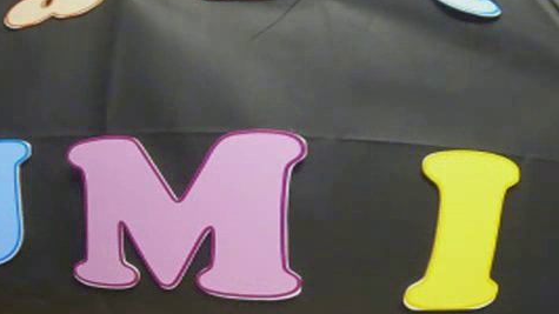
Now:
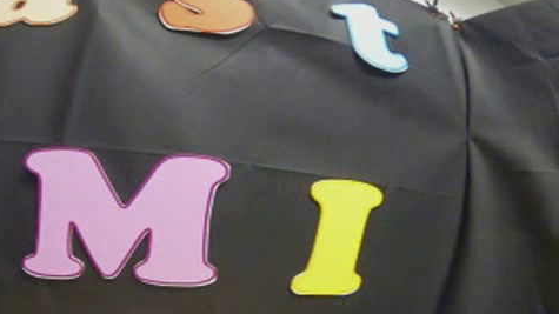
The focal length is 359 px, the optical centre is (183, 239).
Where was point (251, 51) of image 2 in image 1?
[306, 7]
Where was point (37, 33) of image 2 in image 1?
[68, 25]
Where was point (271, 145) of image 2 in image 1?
[356, 111]
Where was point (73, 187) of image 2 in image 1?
[119, 181]
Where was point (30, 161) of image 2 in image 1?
[71, 156]
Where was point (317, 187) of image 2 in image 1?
[430, 162]
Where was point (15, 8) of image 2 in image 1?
[45, 6]
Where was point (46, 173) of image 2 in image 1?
[89, 167]
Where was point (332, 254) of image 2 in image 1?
[458, 253]
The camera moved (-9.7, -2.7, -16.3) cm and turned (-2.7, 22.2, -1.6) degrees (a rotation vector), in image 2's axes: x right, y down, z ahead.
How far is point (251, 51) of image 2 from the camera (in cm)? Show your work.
In image 1: (306, 7)
Lens distortion: too large to triangulate
Estimated depth ~ 62.7 cm
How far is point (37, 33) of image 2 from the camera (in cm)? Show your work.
In image 1: (68, 25)
Lens distortion: too large to triangulate
Estimated depth ~ 57.6 cm
